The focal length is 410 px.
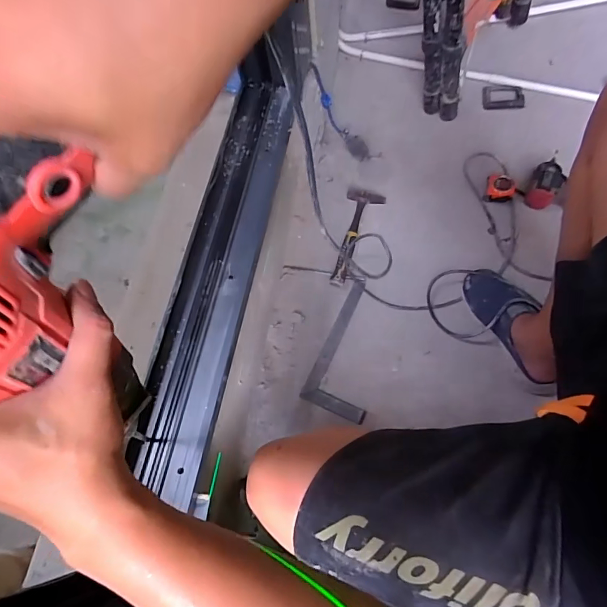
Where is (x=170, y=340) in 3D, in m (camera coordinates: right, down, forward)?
(-0.200, 0.057, 0.630)

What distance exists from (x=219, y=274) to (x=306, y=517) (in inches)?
15.08

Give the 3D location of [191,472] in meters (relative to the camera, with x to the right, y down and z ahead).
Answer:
(-0.151, 0.230, 0.555)

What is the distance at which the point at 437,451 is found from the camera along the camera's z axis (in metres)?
0.480

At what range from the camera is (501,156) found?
96.9 cm

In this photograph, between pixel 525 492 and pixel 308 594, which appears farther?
pixel 525 492

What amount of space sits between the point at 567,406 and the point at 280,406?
0.536m

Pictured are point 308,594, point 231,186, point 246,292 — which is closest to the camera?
point 308,594

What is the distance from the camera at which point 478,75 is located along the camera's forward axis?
3.389 ft

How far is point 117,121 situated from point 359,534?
448 millimetres

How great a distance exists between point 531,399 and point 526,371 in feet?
0.205

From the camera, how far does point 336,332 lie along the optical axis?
0.881 metres

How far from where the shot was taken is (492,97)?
40.29 inches

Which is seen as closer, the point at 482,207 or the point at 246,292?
the point at 246,292

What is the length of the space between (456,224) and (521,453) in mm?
614

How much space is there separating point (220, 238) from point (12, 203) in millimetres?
519

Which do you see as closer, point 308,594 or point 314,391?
point 308,594

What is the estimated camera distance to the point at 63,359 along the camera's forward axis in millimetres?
241

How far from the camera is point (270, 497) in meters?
0.508

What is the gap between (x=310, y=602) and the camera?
0.845 feet

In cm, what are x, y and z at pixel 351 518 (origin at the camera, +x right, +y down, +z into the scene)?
(5.4, 24.1, 44.7)

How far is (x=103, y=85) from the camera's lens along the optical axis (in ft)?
0.494

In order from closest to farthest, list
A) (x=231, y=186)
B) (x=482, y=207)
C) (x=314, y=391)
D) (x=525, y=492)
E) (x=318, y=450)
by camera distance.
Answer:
(x=525, y=492)
(x=318, y=450)
(x=231, y=186)
(x=314, y=391)
(x=482, y=207)
